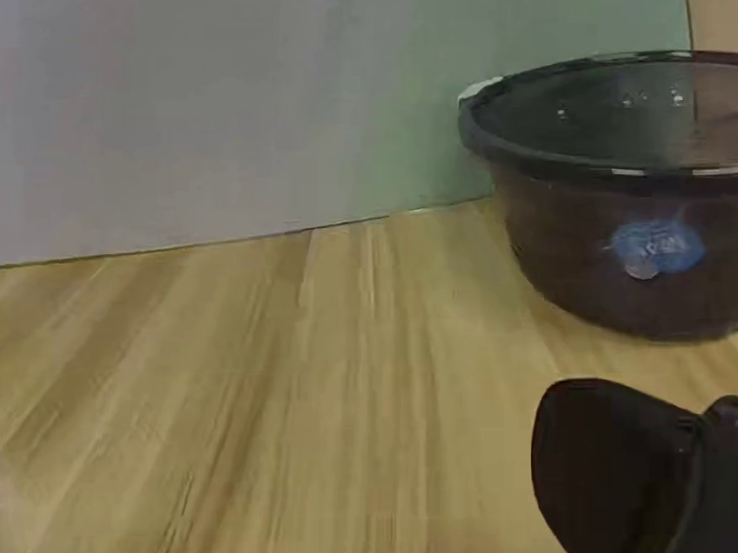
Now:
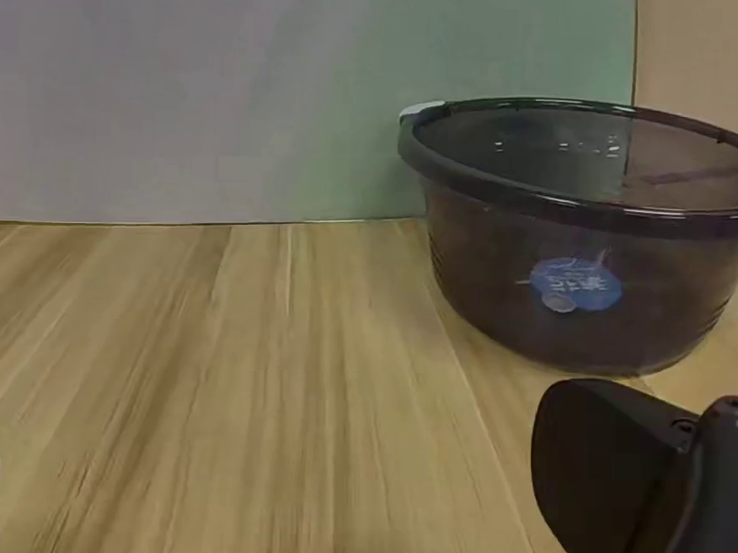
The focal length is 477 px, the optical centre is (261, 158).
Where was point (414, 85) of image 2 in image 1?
[473, 58]
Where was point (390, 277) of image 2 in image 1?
[472, 261]
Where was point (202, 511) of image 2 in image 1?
[301, 514]
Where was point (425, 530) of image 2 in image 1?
[516, 516]
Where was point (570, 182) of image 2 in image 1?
[637, 141]
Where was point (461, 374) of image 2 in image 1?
[548, 354]
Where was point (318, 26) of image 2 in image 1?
[365, 20]
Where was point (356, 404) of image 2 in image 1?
[446, 395]
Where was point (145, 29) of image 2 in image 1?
[196, 52]
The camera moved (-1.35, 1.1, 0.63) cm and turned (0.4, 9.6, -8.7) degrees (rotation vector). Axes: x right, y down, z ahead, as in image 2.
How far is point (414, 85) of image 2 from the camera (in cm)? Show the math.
Same point in image 1: (473, 58)
Lens distortion: too large to triangulate
Estimated depth: about 54.5 cm
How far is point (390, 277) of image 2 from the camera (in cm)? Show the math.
Same point in image 1: (472, 261)
Lens distortion: too large to triangulate
Estimated depth: about 45.3 cm
